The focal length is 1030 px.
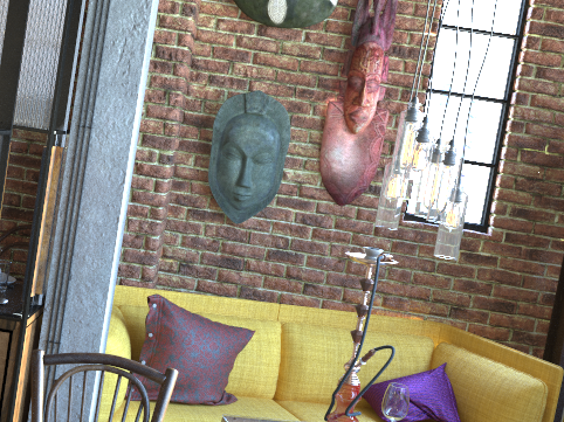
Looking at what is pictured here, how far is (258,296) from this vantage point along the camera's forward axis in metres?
4.98

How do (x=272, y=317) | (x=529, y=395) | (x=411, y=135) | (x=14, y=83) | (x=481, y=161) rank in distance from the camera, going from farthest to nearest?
(x=481, y=161)
(x=272, y=317)
(x=529, y=395)
(x=411, y=135)
(x=14, y=83)

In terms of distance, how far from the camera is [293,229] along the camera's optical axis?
16.3 feet

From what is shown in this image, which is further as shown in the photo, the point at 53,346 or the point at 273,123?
the point at 273,123

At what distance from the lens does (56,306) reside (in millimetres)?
3425

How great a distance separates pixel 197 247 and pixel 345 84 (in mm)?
1039

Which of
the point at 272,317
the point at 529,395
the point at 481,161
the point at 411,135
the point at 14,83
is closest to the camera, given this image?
the point at 14,83

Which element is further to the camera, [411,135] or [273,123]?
[273,123]

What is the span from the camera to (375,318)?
4.90m

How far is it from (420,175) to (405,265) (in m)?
1.76

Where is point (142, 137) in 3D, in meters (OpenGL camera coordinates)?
(-0.62, 0.33, -4.55)

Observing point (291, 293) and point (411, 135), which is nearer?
point (411, 135)

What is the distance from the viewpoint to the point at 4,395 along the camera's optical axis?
318 cm

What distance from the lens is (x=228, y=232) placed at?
495cm

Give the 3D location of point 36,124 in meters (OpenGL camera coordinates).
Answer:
(-0.76, 0.27, -3.14)

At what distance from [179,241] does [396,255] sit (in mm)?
1037

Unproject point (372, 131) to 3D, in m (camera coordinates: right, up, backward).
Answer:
(0.42, 0.37, -4.88)

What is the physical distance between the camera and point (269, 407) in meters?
4.39

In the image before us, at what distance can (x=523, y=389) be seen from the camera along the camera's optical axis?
4355mm

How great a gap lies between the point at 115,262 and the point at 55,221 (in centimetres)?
28

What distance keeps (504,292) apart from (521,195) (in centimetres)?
47

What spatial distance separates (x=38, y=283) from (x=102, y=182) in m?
0.40

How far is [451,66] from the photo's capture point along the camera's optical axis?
506 cm
